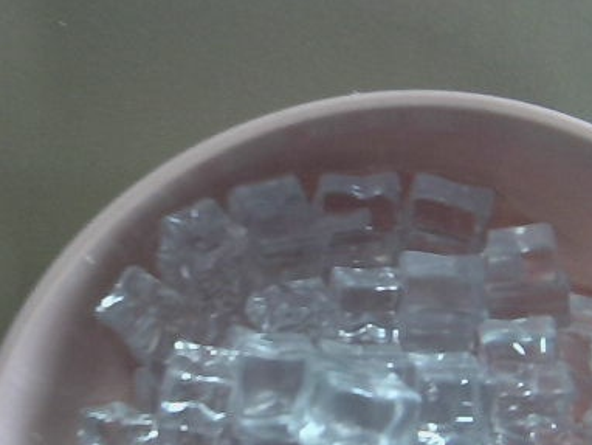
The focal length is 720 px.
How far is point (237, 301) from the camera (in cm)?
20.6
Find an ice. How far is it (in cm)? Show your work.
Position in the image: (447, 213)
Edges: (405, 209), (487, 221)
Size in pixels = √((487 - 405)² + (221 - 209)²) = 83 px
True size ≈ 2.3 cm
Depth = focal length · true size / size in pixels = 720 · 2.3 / 83 = 20.0 cm
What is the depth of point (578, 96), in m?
0.25
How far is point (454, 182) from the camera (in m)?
0.20
